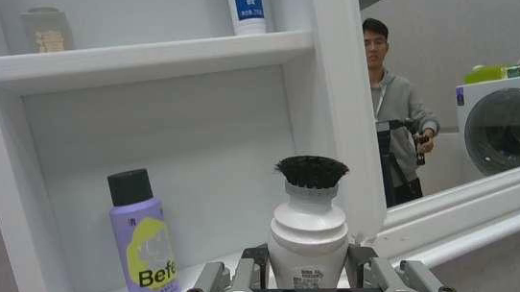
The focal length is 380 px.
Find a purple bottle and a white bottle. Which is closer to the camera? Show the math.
Purple bottle: at (144, 241), depth ≈ 32.8 cm
White bottle: at (308, 232), depth ≈ 18.1 cm
Compare the depths: 18.1 < 32.8
Closer: white bottle
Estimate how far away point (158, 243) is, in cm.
33.7
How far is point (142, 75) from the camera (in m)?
0.36
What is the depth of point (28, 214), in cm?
29.1
